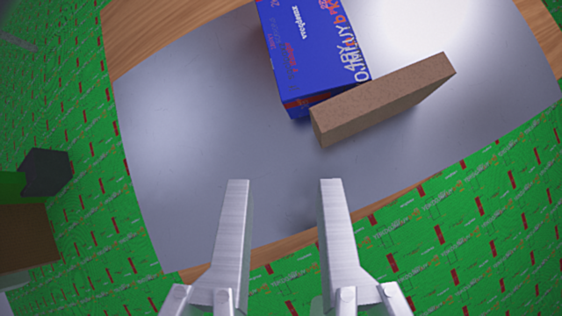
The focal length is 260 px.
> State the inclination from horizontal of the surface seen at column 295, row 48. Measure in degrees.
0
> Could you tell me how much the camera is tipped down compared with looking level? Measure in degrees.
80
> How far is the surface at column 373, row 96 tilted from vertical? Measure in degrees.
90
